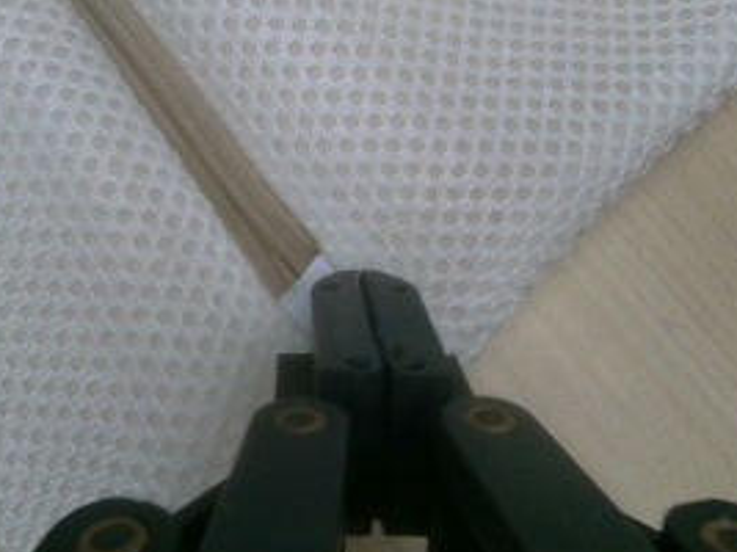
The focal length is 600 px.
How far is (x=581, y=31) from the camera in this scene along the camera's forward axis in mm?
106

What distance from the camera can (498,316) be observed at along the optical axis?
0.323 feet

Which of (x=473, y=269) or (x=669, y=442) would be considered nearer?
(x=473, y=269)

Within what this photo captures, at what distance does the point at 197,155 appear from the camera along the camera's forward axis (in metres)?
0.098

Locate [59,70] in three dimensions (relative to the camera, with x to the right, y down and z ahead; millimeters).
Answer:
(-50, -34, 93)

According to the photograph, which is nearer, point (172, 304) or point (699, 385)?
point (172, 304)

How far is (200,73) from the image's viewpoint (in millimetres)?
100

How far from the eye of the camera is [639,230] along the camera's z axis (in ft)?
0.414

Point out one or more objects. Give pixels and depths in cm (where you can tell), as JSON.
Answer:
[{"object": "beige zipper", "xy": [189, 131], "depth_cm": 9.8}, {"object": "white mesh bag", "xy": [492, 106]}, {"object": "pale wooden table", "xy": [713, 354], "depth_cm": 13.3}]

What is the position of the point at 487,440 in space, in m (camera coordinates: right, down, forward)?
(0.012, 0.017, 0.065)

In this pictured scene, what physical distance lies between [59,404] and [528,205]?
8.0cm

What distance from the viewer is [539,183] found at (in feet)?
0.329

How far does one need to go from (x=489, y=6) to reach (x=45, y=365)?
0.096m

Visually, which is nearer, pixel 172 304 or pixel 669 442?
pixel 172 304

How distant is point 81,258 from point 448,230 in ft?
0.191

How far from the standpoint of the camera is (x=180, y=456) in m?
0.089

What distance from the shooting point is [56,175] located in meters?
0.090

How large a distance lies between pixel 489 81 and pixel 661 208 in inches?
1.90
